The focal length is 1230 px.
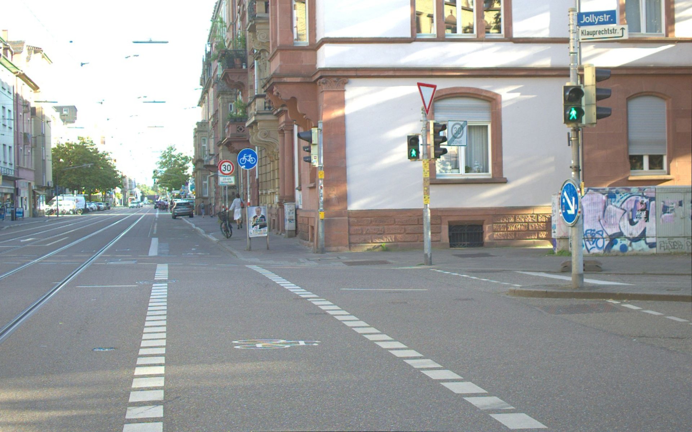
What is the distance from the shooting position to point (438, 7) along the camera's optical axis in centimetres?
3888

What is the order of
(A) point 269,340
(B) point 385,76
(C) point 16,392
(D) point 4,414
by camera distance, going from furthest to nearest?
(B) point 385,76 > (A) point 269,340 > (C) point 16,392 > (D) point 4,414

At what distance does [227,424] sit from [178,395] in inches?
54.8

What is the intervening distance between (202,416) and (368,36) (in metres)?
25.4

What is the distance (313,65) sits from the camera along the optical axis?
3441 centimetres

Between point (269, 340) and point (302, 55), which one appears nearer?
point (269, 340)

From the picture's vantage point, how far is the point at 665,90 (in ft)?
112

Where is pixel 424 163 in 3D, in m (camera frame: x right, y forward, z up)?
(2.16, 33.27, 1.29)

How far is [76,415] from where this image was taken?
8.55 meters

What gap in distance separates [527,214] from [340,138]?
18.1ft

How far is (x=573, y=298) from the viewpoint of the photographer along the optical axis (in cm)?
1713

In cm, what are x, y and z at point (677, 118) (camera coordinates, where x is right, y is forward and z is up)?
(925, 3419, 257)

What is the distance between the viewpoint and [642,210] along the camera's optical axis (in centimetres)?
2945

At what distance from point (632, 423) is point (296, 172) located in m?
37.1

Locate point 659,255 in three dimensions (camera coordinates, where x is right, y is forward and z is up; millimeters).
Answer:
(7470, 29187, -1020)

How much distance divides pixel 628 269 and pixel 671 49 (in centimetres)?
1035

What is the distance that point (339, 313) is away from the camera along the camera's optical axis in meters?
15.7

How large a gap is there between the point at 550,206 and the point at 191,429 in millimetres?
26574

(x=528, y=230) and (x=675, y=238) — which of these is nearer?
(x=675, y=238)

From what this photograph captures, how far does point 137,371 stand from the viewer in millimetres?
10721

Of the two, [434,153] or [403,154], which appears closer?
[434,153]

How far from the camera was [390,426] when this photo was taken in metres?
8.06

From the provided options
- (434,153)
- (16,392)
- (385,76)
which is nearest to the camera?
(16,392)
